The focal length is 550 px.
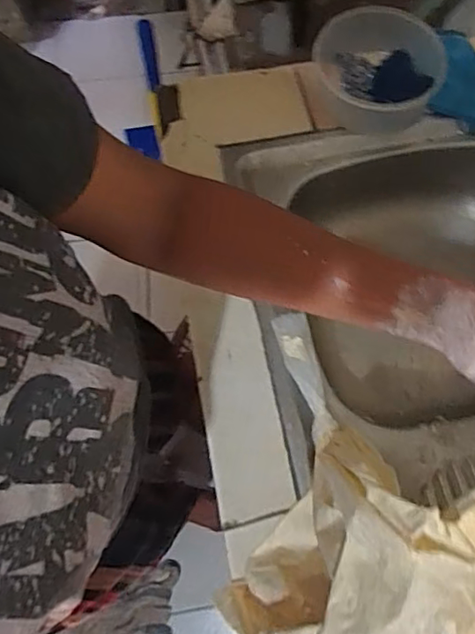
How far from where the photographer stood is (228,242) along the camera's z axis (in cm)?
37.5

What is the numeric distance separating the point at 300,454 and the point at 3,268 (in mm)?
396

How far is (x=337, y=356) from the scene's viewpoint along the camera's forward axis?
792mm

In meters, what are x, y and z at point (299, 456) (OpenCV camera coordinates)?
(0.065, 0.132, 0.586)

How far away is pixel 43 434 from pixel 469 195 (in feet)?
2.342

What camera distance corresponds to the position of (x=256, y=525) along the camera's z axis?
0.561 metres

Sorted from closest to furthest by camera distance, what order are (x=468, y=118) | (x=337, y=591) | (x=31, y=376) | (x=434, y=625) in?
1. (x=31, y=376)
2. (x=434, y=625)
3. (x=337, y=591)
4. (x=468, y=118)

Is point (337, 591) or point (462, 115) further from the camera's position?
point (462, 115)

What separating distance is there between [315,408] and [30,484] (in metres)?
0.327

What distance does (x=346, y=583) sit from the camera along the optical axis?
0.379 meters

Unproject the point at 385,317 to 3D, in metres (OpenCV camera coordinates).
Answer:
(0.097, -0.001, 0.359)

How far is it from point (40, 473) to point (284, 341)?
27.8cm

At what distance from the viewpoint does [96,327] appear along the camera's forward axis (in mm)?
314

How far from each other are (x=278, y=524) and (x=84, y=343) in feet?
1.085

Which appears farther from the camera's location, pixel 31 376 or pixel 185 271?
pixel 185 271

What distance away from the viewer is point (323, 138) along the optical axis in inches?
27.77

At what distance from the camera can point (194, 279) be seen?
1.357ft

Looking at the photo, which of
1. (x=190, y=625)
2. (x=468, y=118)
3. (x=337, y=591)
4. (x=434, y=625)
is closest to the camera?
(x=434, y=625)

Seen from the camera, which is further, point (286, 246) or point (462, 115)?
point (462, 115)

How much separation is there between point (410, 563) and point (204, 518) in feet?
3.536

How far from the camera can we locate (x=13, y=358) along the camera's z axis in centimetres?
28.0

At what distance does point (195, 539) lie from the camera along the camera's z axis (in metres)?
1.373

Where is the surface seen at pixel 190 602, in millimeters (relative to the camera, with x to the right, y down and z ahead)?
(-84, 578, 1337)
